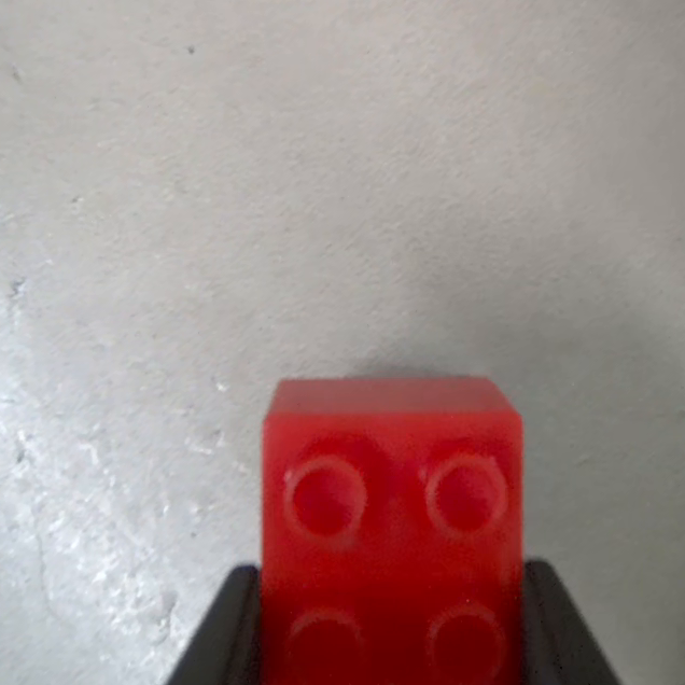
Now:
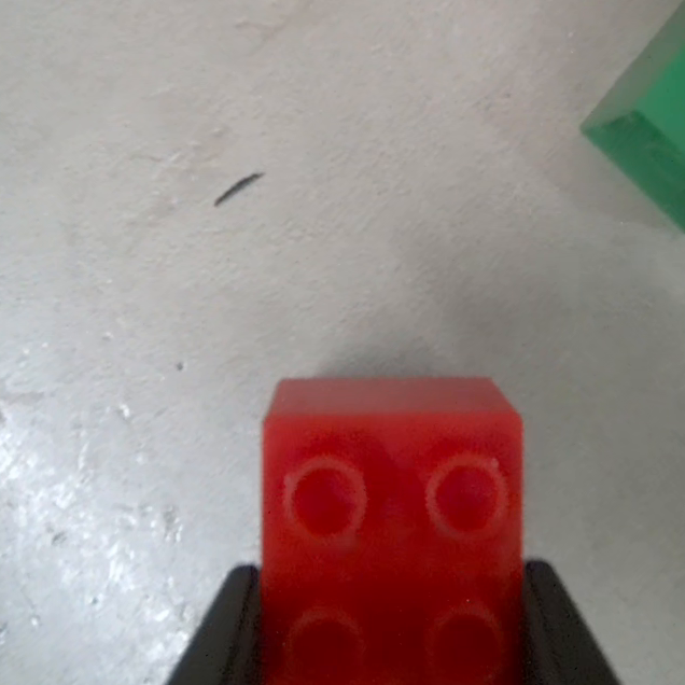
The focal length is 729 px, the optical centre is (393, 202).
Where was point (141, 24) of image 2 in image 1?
out of view
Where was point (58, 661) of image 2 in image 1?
[74, 316]
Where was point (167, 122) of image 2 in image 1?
out of view
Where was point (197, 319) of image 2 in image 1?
[209, 9]
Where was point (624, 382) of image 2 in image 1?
[598, 81]
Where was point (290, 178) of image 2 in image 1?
out of view
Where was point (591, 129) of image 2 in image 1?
out of view
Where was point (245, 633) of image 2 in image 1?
on the gripper
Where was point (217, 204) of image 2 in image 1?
out of view
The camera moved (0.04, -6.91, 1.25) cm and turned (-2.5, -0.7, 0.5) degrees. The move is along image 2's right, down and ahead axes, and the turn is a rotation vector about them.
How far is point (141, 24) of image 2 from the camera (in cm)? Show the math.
In image 1: out of view, so can't triangulate
Depth by eye ≈ 14.9 cm
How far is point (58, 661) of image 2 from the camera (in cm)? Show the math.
In image 1: (74, 316)
Lens distortion: small, but non-square pixels can throw off triangulation
Depth by eye ≈ 14.5 cm
